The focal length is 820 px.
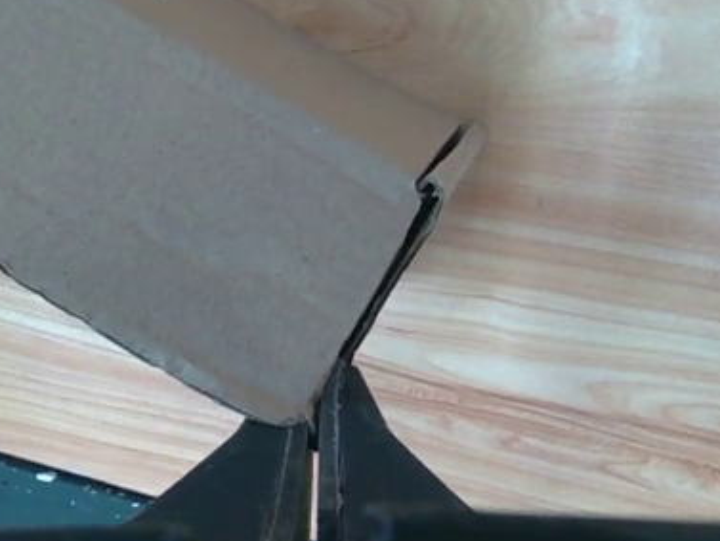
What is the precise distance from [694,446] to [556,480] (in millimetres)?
39

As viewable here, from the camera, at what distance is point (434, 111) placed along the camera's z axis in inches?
8.51

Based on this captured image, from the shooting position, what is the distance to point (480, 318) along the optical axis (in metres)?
0.234

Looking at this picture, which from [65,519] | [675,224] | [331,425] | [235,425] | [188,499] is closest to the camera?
[188,499]

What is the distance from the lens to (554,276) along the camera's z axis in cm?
22.6

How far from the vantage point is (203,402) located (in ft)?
0.861

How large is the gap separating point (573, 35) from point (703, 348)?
3.53 inches

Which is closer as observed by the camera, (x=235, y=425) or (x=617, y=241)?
(x=617, y=241)

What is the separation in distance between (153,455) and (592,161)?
168 mm

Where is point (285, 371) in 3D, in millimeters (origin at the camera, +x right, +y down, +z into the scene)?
(-11, 14, 115)

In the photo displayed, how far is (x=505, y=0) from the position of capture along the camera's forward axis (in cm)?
20.8

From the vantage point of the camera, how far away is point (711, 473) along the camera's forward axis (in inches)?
9.19

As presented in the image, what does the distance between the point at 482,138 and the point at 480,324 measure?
0.175 ft

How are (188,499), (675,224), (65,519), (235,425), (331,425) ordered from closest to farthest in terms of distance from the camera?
(188,499), (331,425), (675,224), (235,425), (65,519)

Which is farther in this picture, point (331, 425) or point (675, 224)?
point (675, 224)

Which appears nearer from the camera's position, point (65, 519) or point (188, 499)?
point (188, 499)

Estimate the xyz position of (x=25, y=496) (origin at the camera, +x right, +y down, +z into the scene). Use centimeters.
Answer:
(-12.2, 8.2, 28.8)

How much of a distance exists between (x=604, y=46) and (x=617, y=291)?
2.51 inches

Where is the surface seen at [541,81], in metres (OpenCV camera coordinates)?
(0.046, -0.048, 0.212)

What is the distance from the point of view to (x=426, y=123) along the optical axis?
0.207m

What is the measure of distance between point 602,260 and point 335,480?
150mm

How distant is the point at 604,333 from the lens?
0.228m

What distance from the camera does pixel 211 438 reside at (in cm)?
26.6
